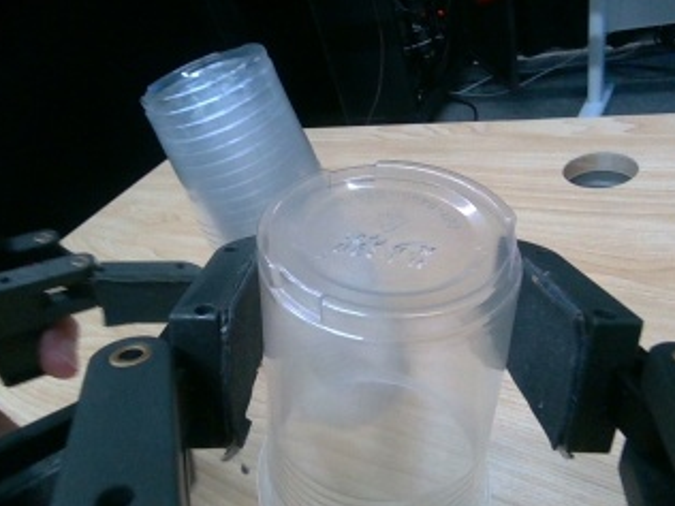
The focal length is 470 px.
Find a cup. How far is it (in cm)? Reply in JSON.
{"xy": [389, 261], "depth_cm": 8.0}
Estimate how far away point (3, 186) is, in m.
0.901
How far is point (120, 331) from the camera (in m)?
0.378
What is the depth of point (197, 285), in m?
0.080
